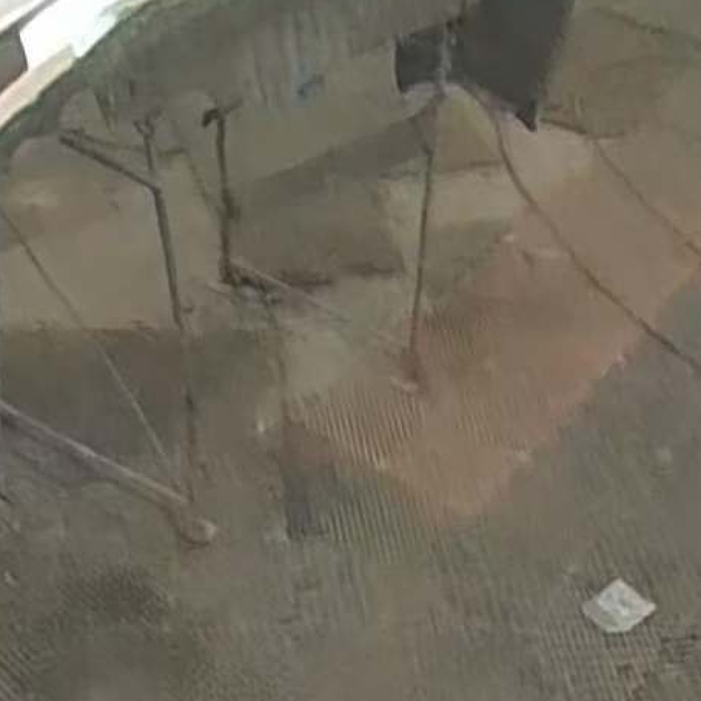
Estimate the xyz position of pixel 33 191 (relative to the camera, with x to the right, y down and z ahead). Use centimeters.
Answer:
(-76.3, -38.1, 267.7)

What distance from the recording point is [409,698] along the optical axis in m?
1.748

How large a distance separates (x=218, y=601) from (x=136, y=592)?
14.3cm

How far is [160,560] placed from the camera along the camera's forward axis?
75.67 inches

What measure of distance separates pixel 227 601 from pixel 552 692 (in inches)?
21.48

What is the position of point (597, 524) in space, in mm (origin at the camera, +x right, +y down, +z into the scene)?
(445, 318, 2082)

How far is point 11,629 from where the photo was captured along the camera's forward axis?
5.931 feet

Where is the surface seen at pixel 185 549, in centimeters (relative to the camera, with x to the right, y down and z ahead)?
(-28.8, 34.7, 194.1)

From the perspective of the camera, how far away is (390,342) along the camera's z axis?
8.129ft

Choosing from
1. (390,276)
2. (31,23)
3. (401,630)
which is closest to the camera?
(31,23)

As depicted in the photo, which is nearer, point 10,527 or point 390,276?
point 10,527

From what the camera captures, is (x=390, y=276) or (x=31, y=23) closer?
(x=31, y=23)

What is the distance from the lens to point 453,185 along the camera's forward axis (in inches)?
114.89

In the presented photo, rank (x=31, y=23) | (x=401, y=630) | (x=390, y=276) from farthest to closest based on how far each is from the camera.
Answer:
(x=390, y=276), (x=401, y=630), (x=31, y=23)

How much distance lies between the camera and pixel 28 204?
2684 mm

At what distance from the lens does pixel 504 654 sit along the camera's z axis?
184.6cm

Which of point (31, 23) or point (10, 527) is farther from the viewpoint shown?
point (10, 527)

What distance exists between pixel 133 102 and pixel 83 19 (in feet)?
0.352

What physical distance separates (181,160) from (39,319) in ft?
2.515

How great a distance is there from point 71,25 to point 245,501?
3.120 feet

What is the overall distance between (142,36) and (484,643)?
3.632 ft

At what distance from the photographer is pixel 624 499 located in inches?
83.98

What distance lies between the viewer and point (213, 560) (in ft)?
6.337
